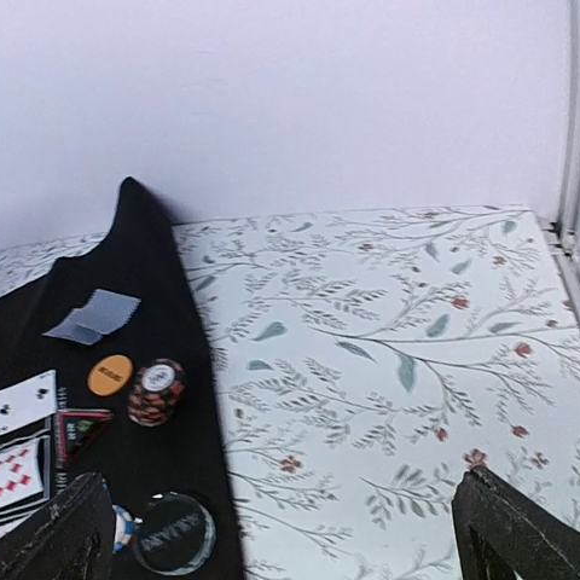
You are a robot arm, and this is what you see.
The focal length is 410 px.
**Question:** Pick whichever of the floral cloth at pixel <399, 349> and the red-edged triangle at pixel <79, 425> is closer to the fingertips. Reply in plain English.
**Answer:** It's the floral cloth.

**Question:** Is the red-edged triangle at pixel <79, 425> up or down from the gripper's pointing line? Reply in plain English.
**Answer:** The gripper should go down.

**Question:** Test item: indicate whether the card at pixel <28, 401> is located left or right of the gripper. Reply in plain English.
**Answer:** The answer is left.

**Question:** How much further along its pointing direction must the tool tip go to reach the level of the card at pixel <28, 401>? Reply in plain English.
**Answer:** Approximately 21.8 cm.

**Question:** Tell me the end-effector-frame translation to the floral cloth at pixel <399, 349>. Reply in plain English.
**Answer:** Move 9.7 cm right, 9.4 cm down and 20.7 cm forward.

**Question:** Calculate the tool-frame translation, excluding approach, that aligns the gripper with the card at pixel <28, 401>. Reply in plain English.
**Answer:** To line the gripper up with the card at pixel <28, 401> in its own frame, it should move 26.2 cm left and 17.5 cm down.

